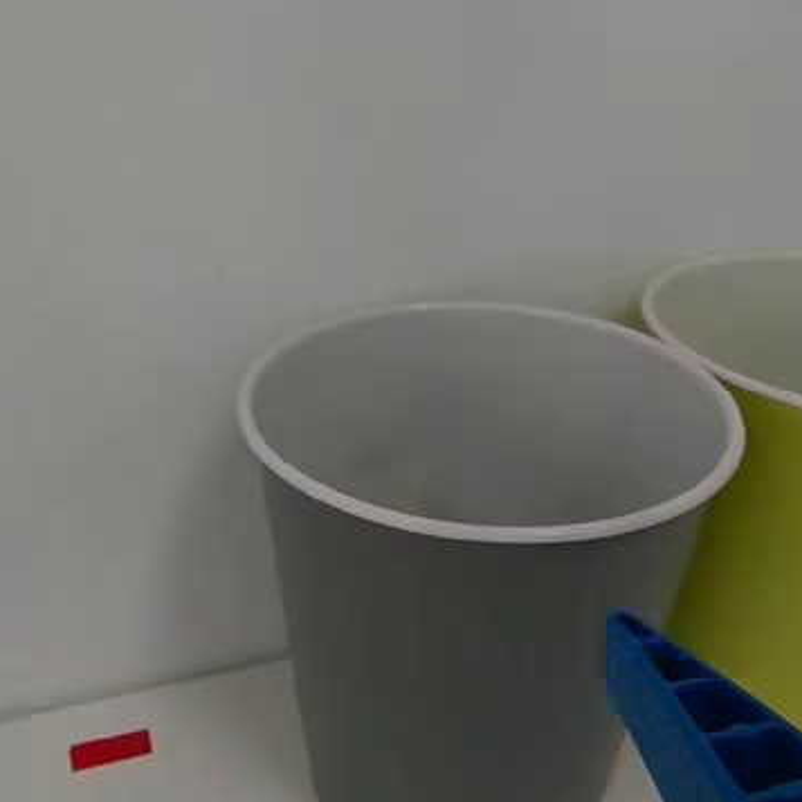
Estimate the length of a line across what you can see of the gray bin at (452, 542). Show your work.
Physical span ≈ 17.1 cm
Opposite edges: (289, 629), (690, 549)
Span in the image = √((690 - 289)² + (629 - 549)²) = 409 px
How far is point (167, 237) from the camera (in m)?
0.426
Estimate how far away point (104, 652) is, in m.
0.530
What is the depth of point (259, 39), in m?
0.396
